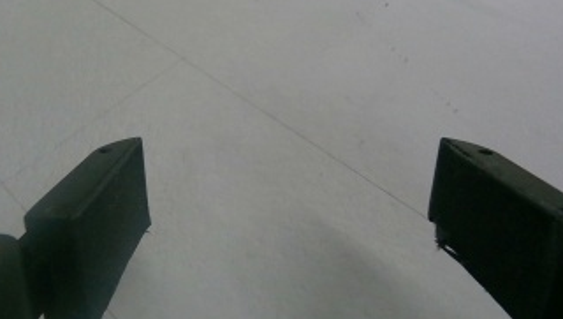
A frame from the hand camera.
**The surface at 558,245 vs the surface at 153,235, which is nearer the lens? Reply in plain English.**
Of the two, the surface at 558,245 and the surface at 153,235, the one nearest the camera is the surface at 558,245.

**The surface at 152,57 vs the surface at 85,129, which is nearer the lens? Reply in plain English.**
Of the two, the surface at 152,57 and the surface at 85,129, the one nearest the camera is the surface at 85,129.

**The surface at 76,157 vs the surface at 324,311, which is nearer the lens? Reply in plain English.**
Of the two, the surface at 76,157 and the surface at 324,311, the one nearest the camera is the surface at 324,311.

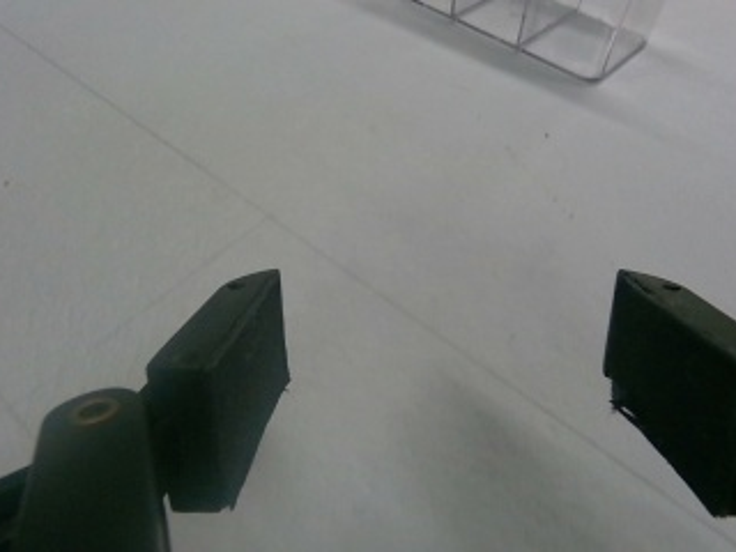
**The surface at 111,194 vs the surface at 721,472, which is nearer the lens? Reply in plain English.**
Of the two, the surface at 111,194 and the surface at 721,472, the one nearest the camera is the surface at 721,472.

**The surface at 578,463 vs the surface at 196,129, which is nearer the lens? Reply in plain English.**
Of the two, the surface at 578,463 and the surface at 196,129, the one nearest the camera is the surface at 578,463.

**The surface at 709,146 vs the surface at 313,318, which is nearer the lens? Reply in plain English.**
Of the two, the surface at 709,146 and the surface at 313,318, the one nearest the camera is the surface at 313,318.

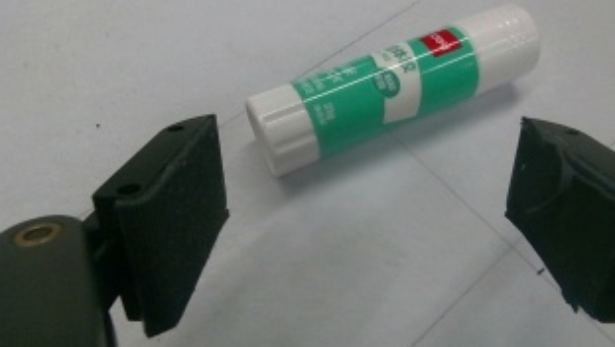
**The surface at 142,302 vs the surface at 131,22, which is nearer the lens? Reply in plain English.**
Of the two, the surface at 142,302 and the surface at 131,22, the one nearest the camera is the surface at 142,302.

**The surface at 318,24 vs the surface at 85,231, which is nearer the lens? Reply in plain English.**
Of the two, the surface at 318,24 and the surface at 85,231, the one nearest the camera is the surface at 85,231.

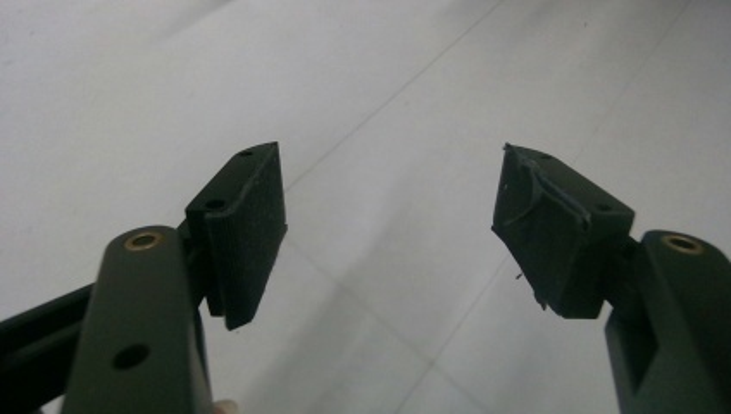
**The surface at 312,359 vs the surface at 452,145, which is nearer the lens? Reply in plain English.**
Of the two, the surface at 312,359 and the surface at 452,145, the one nearest the camera is the surface at 312,359.

**The surface at 674,368 vs the surface at 257,394, which is nearer the lens? Reply in plain English.**
Of the two, the surface at 674,368 and the surface at 257,394, the one nearest the camera is the surface at 674,368.

